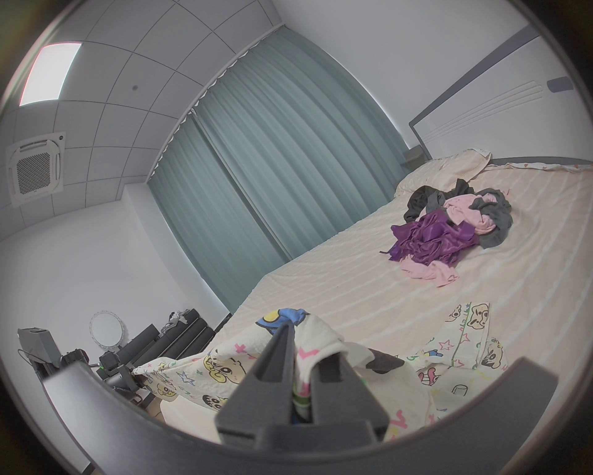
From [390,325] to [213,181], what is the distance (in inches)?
86.69

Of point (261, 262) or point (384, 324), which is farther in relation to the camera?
point (261, 262)

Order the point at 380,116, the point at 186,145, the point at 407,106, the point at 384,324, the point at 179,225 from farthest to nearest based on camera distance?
1. the point at 179,225
2. the point at 186,145
3. the point at 380,116
4. the point at 407,106
5. the point at 384,324

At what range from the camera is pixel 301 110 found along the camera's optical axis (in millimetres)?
1385

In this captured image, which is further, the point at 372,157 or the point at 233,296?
the point at 233,296

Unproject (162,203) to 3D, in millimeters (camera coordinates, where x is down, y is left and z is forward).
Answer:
(-579, 2282, 2219)

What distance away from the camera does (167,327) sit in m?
1.643

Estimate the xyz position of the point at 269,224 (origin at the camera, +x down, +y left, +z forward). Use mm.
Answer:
(-151, 303, 1824)

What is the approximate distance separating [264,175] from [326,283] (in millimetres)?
1396

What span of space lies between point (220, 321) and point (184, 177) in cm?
228.6

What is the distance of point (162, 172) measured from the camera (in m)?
2.060

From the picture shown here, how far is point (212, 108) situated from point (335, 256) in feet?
7.576

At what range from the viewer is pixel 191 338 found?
176.8 centimetres

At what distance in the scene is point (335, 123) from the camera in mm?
1373

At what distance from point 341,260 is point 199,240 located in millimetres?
2151

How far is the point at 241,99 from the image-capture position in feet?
4.831

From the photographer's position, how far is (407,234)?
481mm

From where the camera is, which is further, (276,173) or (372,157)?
(276,173)

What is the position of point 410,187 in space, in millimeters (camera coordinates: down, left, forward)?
(-337, -779, 914)

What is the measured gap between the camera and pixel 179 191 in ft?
6.696

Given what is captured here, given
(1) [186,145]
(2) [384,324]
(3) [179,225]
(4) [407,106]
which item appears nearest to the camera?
(2) [384,324]

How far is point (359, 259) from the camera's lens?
71.4 centimetres

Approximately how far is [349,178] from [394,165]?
52.7cm
